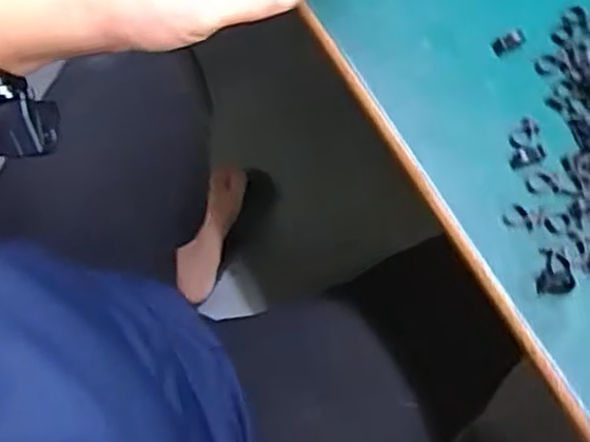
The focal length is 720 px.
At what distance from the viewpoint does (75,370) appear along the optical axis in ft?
1.061

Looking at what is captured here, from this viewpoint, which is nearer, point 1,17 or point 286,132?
point 1,17

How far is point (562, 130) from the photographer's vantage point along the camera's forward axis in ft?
1.328

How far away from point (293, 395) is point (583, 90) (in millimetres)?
332

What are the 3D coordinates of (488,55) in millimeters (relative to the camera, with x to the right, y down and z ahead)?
(116, -99, 423)

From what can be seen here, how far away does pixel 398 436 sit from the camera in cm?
57.0

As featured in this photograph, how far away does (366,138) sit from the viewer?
1214 mm

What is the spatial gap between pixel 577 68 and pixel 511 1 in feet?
0.190

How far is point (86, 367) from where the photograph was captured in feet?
1.080

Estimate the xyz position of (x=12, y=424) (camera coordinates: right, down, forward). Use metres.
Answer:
(-0.110, 0.079, 0.287)

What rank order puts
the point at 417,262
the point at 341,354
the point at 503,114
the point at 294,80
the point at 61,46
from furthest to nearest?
the point at 294,80
the point at 417,262
the point at 341,354
the point at 503,114
the point at 61,46

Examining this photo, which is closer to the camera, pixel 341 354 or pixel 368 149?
pixel 341 354

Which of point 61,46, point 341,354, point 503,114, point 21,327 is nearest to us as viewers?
point 21,327

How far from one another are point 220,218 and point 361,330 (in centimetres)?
49.0

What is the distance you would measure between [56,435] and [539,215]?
0.265 m

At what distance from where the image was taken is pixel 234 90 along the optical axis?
122.2cm

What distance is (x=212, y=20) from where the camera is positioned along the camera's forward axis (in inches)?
13.85

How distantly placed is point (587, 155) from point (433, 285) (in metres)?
0.287

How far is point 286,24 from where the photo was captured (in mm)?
1150

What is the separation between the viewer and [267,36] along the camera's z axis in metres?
1.174

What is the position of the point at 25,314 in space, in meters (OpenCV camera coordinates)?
(-0.123, 0.042, 0.334)

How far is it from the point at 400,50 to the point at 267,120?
811 mm

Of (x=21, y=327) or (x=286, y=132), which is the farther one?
(x=286, y=132)
